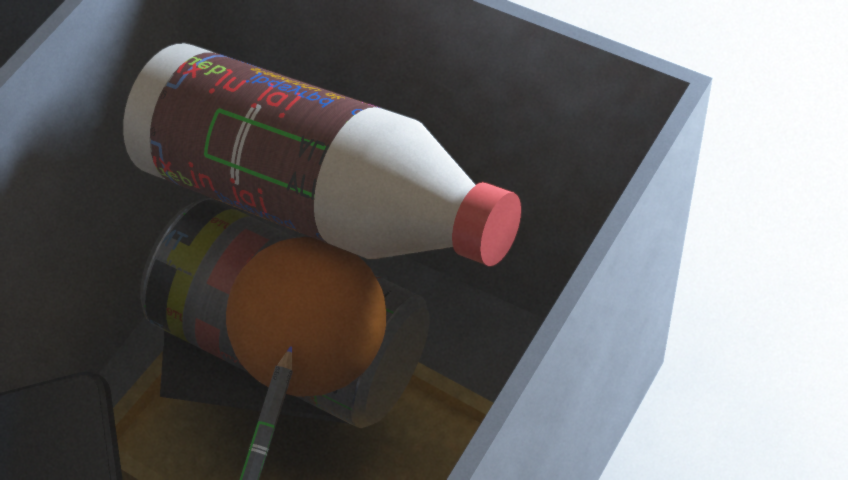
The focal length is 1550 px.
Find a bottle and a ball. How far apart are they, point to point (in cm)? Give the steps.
Bottle: pixel (310, 159), depth ≈ 61.0 cm
Ball: pixel (306, 315), depth ≈ 61.5 cm
Offset in the image plane ≈ 6.2 cm
Depth offset = 61.5 − 61.0 = 0.5 cm
Total distance = √(offset in the image plane² + depth offset²) = √(6.2² + 0.5²) = 6.2 cm
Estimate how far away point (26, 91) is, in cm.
65.0
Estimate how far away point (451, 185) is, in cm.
60.2
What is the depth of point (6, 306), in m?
0.70
